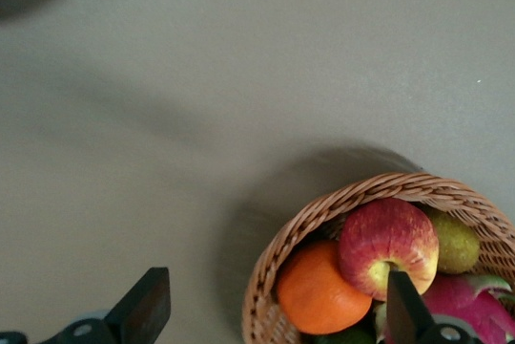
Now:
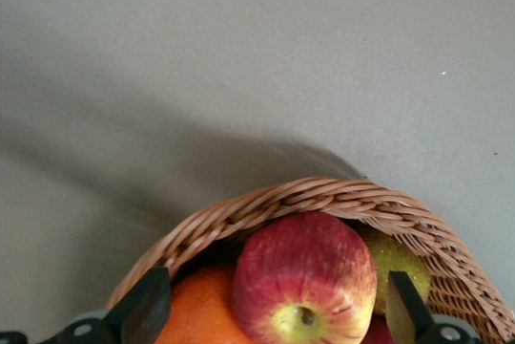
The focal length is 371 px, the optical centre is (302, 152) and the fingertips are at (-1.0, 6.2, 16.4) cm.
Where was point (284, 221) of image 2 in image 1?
[370, 205]
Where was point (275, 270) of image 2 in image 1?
[370, 238]
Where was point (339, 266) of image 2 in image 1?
[412, 232]
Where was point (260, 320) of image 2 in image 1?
[361, 272]
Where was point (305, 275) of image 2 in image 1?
[391, 239]
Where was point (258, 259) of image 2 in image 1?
[357, 231]
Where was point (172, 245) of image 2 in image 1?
[295, 227]
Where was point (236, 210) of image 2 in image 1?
[336, 200]
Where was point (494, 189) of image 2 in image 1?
out of view
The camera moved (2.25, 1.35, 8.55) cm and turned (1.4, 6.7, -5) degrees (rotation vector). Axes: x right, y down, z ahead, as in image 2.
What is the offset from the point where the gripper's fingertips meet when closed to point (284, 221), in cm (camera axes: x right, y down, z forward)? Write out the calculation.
Same point in image 1: (370, 205)
Lens distortion: small
Corrected for the turn = (370, 205) rotated by (-1.4, -6.7, 5) degrees = (321, 217)
Parallax in x = 321 - 284 = 37 px
Pixels from centre = 321 - 302 = 19 px
Depth = (focal length · move right - pixels from centre · move ahead) / parallax = (371 · 2.25 - 19 · 8.55) / 37 = (834.75 - 162.45) / 37 = 672.3 / 37 = 18.2 cm
Right of the camera = (x - centre x) · depth / focal length = (284 - 302) · 18.2 / 371 = -0.9 cm
Down from the camera = (y - centre y) · depth / focal length = (221 - 152) · 18.2 / 371 = 3.4 cm
From the fingertips = (right, down, depth) - fingertips = (-0.9, 3.4, 18.2) - (-1.0, 6.2, 16.4) = (0.1, -2.8, 1.8) cm
Between the fingers? no
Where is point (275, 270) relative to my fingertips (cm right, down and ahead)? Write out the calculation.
Same point in image 1: (370, 238)
Lens distortion: small
Corrected for the turn = (370, 238) rotated by (-1.4, -6.7, 5) degrees = (318, 250)
Parallax in x = 318 - 275 = 43 px
Pixels from centre = 318 - 302 = 16 px
Depth = (focal length · move right - pixels from centre · move ahead) / parallax = (371 · 2.25 - 16 · 8.55) / 43 = (834.75 - 136.8) / 43 = 697.95 / 43 = 16.2 cm
Right of the camera = (x - centre x) · depth / focal length = (275 - 302) · 16.2 / 371 = -1.2 cm
Down from the camera = (y - centre y) · depth / focal length = (270 - 152) · 16.2 / 371 = 5.2 cm
From the fingertips = (right, down, depth) - fingertips = (-1.2, 5.2, 16.2) - (-1.0, 6.2, 16.4) = (-0.2, -1.0, -0.2) cm
Between the fingers? maybe
